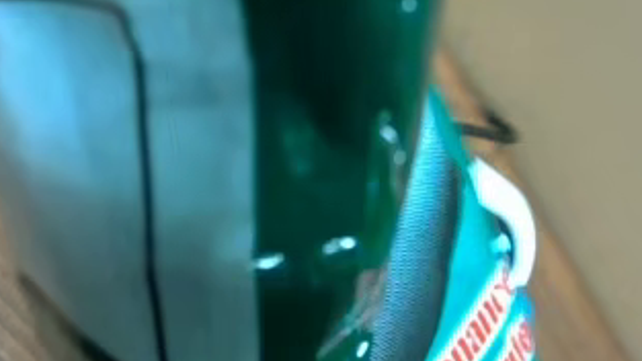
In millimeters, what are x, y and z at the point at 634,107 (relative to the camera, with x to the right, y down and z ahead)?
(132, -31, 283)

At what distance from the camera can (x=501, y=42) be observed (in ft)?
0.977

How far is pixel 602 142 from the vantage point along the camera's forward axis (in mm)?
309

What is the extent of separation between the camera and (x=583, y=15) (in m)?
0.264

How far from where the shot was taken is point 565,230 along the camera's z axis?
1.221 ft

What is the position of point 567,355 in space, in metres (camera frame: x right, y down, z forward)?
(0.136, 0.096, 0.383)

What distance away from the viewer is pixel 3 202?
18.6 centimetres

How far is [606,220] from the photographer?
34.7cm

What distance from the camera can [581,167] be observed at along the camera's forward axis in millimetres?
328

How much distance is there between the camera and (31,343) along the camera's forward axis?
193 mm

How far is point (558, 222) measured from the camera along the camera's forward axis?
0.369m
